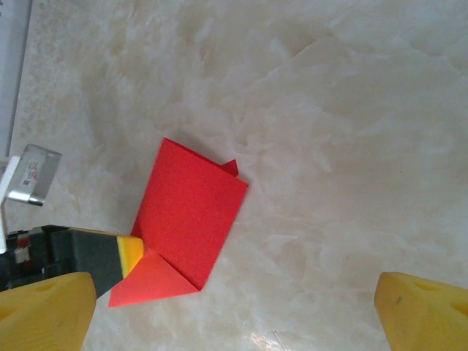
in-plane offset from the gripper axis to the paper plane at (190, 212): left 4 cm / down 6 cm
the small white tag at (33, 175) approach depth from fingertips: 12 cm
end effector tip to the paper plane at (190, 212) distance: 16 cm
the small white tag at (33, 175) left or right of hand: left
